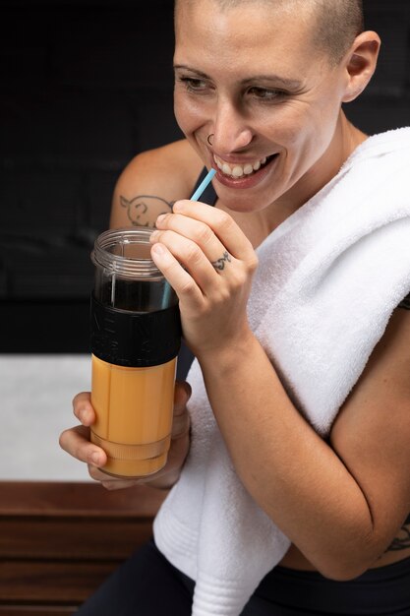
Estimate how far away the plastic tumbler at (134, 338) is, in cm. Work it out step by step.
Opposite edges: (134, 230), (134, 478)
True size ≈ 24.8 cm
Size in pixels = 478 − 230 = 248 px
Focal length ≈ 930 px
Distance from the camera = focal length × true size / size in pixels = 930 × 24.8 / 248 = 93.0 cm
